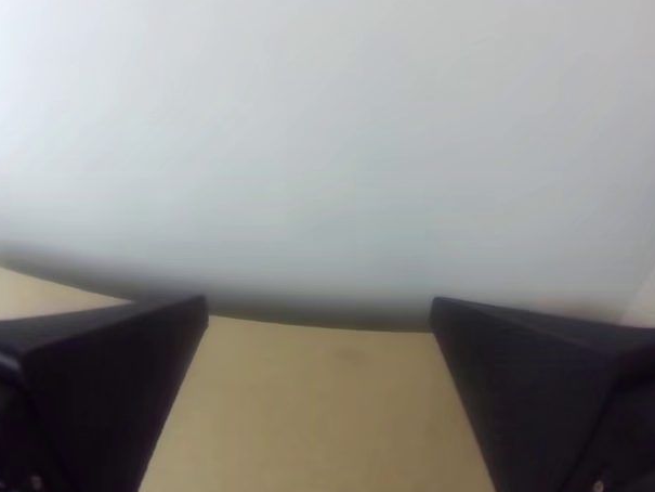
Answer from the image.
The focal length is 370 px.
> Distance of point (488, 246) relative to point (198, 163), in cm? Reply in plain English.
That's roughly 43.6 centimeters.
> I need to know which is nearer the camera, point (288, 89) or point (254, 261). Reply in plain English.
It looks like point (288, 89) is nearer.
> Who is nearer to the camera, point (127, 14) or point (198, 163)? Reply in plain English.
The closer one is point (127, 14).
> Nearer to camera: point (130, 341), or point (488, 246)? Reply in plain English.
Should be point (130, 341).
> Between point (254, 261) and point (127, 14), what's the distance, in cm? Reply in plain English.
Straight line: 40.5 centimeters.
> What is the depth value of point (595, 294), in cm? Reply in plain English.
Roughly 58.6 centimeters from the viewpoint.
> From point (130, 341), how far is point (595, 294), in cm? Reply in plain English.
Somewhere around 77.1 centimeters.
